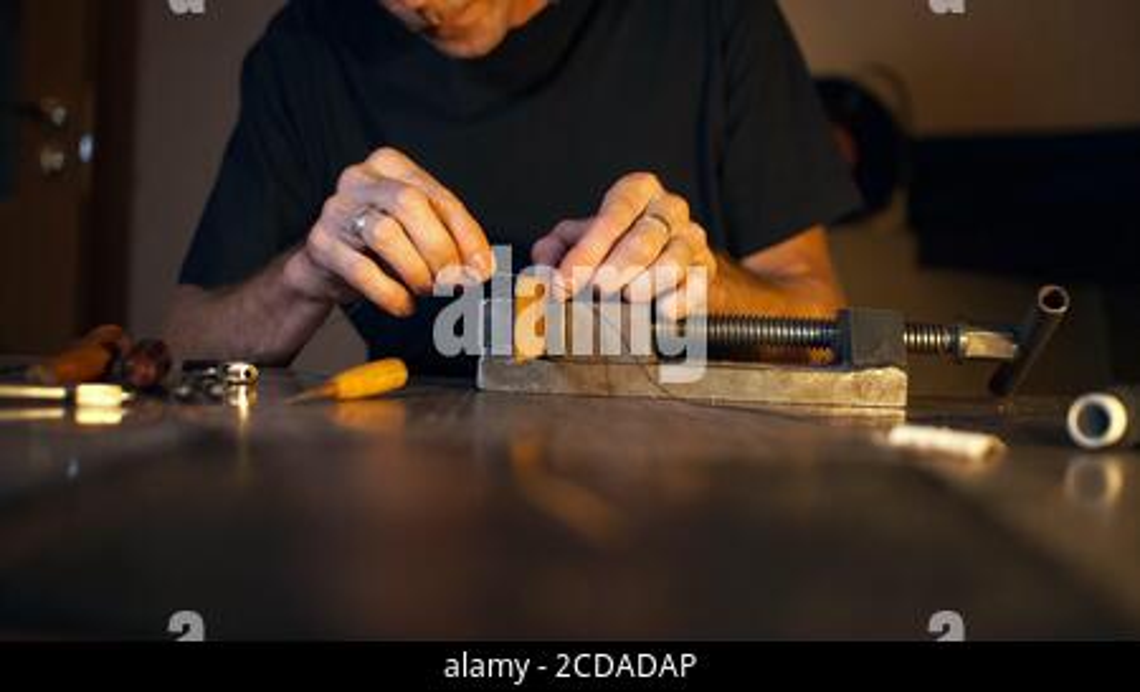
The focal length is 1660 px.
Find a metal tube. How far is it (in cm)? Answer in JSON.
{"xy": [1032, 338], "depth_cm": 95.6}
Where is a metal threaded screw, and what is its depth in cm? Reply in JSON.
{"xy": [809, 333], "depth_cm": 98.1}
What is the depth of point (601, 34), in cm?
141.8
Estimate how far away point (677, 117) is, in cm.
143.6
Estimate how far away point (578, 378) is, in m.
0.979
